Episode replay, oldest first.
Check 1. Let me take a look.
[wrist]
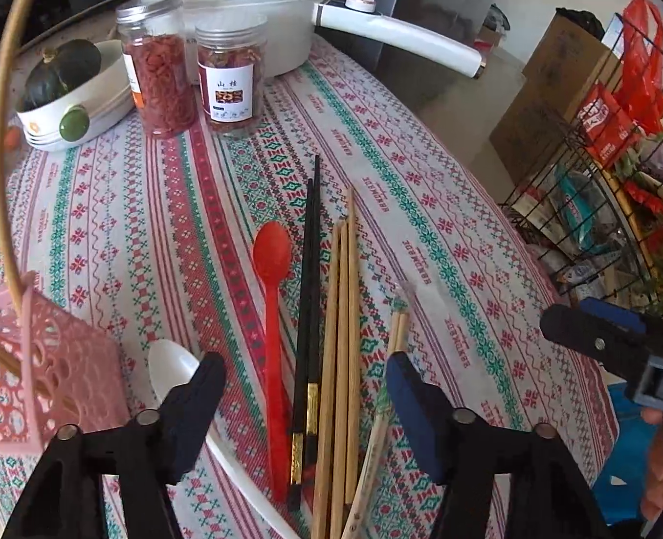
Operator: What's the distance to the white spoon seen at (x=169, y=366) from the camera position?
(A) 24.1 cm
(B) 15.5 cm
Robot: (B)
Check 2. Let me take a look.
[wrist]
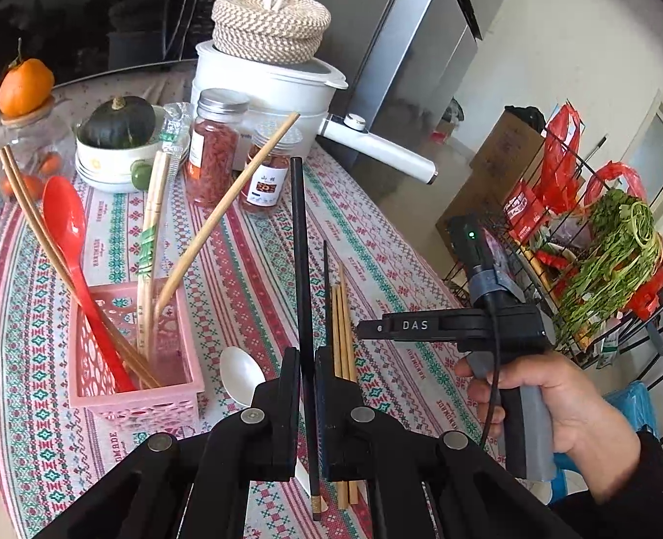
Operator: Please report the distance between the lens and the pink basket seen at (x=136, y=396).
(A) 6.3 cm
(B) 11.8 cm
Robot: (B)
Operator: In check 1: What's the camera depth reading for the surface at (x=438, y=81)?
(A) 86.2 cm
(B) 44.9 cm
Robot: (A)
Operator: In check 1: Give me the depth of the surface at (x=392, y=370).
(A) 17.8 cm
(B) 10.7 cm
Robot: (B)
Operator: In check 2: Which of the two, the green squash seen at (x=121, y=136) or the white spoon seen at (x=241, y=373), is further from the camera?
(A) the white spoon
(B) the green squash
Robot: (B)
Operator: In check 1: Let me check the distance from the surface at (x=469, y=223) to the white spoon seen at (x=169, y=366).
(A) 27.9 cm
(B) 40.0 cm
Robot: (A)
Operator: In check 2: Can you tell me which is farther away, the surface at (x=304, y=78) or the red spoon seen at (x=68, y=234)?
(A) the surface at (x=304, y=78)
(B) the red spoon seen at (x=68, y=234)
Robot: (A)
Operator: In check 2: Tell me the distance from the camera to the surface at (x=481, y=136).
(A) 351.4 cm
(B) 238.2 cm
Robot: (B)
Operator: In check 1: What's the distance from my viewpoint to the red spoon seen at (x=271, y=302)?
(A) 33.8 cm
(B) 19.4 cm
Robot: (B)
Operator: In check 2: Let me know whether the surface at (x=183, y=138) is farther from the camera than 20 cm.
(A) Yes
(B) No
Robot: (B)
